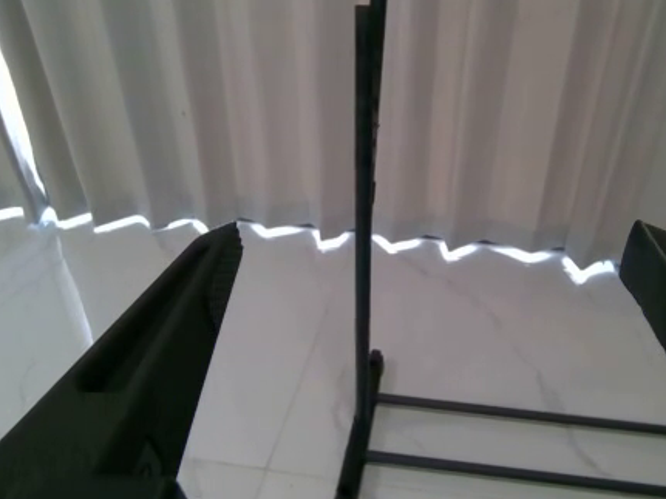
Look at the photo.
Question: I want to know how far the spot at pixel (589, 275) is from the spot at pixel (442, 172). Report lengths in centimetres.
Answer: 51.1 cm

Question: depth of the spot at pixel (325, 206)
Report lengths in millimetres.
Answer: 1450 mm

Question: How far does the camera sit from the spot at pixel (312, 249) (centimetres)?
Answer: 147.0 cm

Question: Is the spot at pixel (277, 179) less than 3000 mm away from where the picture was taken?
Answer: yep

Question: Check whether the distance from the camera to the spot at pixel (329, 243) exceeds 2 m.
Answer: nope

